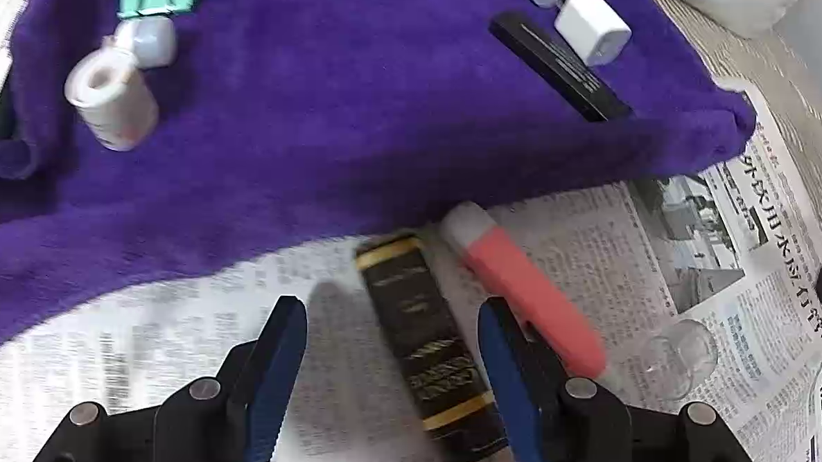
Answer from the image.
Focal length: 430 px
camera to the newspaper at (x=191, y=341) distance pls It's 12 cm away.
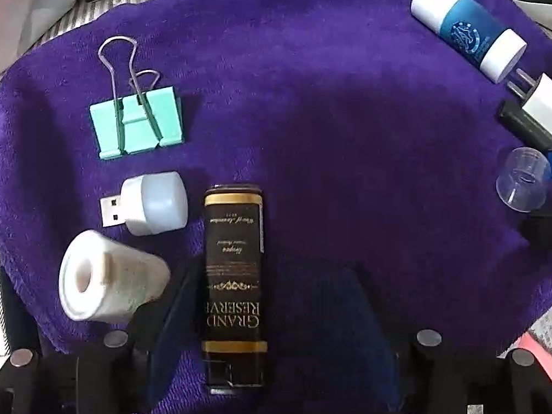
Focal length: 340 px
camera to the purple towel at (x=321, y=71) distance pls It's 17 cm away.
